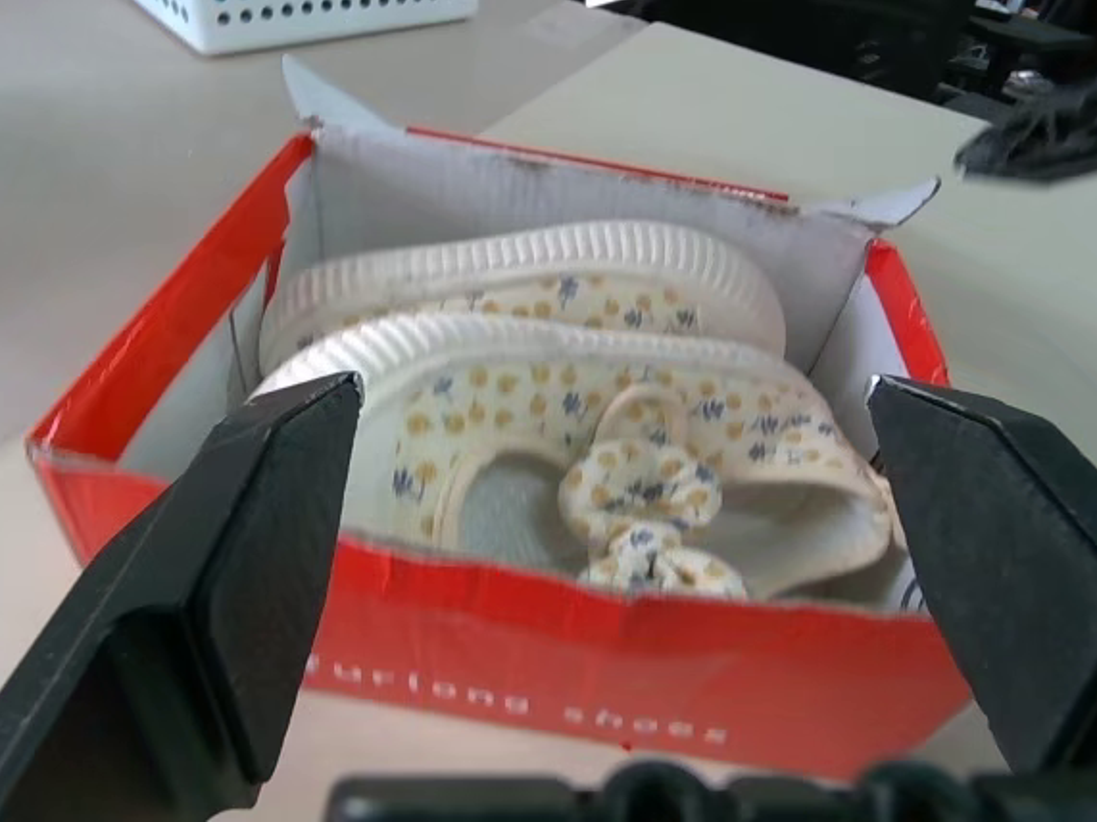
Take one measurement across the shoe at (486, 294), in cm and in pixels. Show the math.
Physical span ≈ 15.1 cm
Opposite edges: (271, 302), (770, 285)
Apparent span = √((770 − 271)² + (302 − 285)²) = 499 px
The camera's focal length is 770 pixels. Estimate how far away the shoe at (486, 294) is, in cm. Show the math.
Depth = focal length × physical span ÷ apparent span = 770 × 15.1 ÷ 499 = 23.3 cm
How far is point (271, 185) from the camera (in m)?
0.227
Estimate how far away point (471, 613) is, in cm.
14.3
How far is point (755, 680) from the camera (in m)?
0.146
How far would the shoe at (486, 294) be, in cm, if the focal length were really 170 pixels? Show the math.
Depth = focal length × physical span ÷ apparent span = 170 × 15.1 ÷ 499 = 5.1 cm
